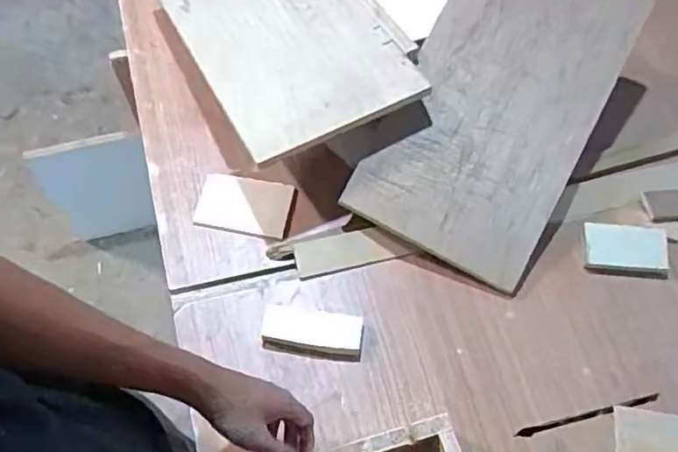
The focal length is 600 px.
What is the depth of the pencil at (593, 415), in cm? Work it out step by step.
Edges: (514, 436), (659, 395)
Physical size across the view ≈ 16.6 cm
Apparent size = √((659 − 514)² + (436 − 395)²) = 151 px
Distance = focal length × physical size ÷ apparent size = 600 × 16.6 ÷ 151 = 66.0 cm
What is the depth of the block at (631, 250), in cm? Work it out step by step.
Edges: (583, 247), (668, 253)
Physical size across the view ≈ 10.5 cm
Apparent size = √((668 − 583)² + (253 − 247)²) = 85 px
Distance = focal length × physical size ÷ apparent size = 600 × 10.5 ÷ 85 = 74.1 cm
